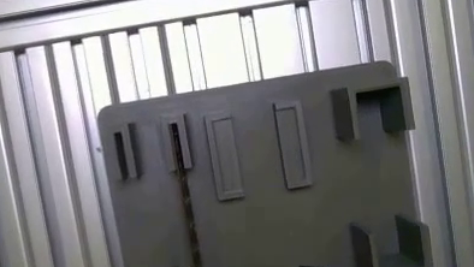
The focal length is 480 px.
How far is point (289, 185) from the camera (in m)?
0.320
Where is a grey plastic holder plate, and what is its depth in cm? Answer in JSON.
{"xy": [296, 160], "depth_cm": 31.9}
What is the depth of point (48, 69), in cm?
32.9
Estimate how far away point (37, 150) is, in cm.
33.4
